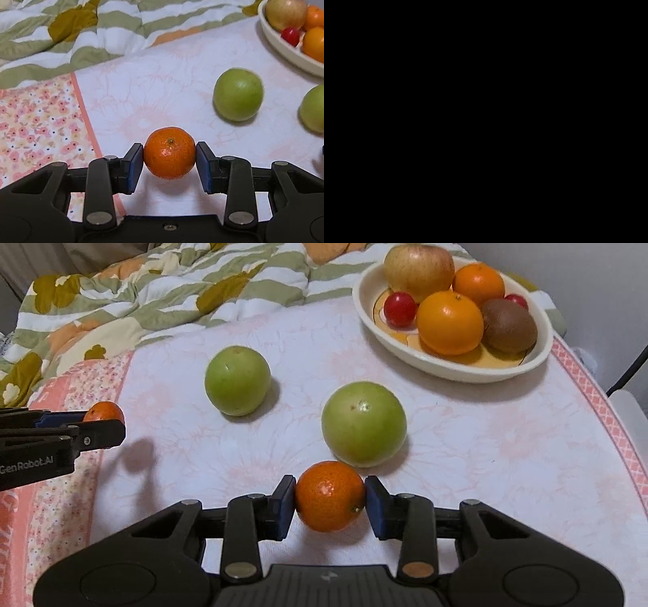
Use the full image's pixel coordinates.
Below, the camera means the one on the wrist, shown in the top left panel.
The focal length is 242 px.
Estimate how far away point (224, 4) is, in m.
0.738
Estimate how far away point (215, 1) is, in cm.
77.3
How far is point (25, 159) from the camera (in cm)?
19.5
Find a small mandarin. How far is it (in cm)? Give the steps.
Pixel: (170, 152)
Opposite edges: (169, 126), (169, 179)
Size in the image = 179 - 126 = 53 px
Physical size ≈ 3.3 cm
Distance from the camera = focal length · physical size / size in the image = 242 · 3.3 / 53 = 15.1 cm
